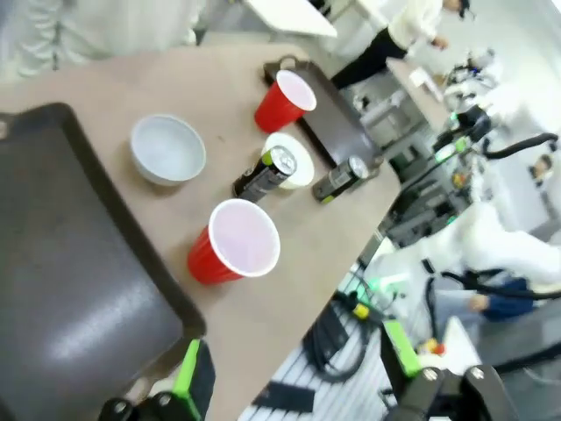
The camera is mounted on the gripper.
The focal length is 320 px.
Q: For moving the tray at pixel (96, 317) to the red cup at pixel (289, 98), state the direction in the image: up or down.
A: Up
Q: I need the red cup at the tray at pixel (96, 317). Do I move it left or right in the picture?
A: Left
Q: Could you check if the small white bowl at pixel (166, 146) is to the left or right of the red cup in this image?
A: Left
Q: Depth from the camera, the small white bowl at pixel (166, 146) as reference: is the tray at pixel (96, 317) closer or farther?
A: Closer
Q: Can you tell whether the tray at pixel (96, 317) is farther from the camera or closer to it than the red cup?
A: Closer
